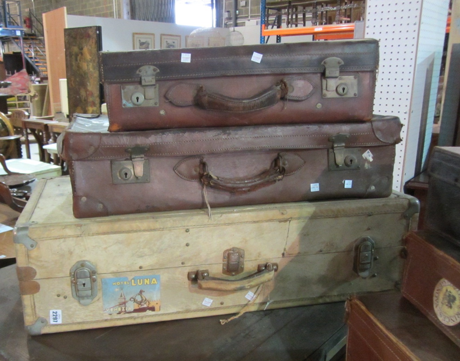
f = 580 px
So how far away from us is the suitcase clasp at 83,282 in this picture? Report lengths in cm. 107.8
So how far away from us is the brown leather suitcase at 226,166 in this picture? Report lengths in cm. 113.4
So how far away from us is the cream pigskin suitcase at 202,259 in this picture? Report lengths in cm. 112.8
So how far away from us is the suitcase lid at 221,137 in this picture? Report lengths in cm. 111.1
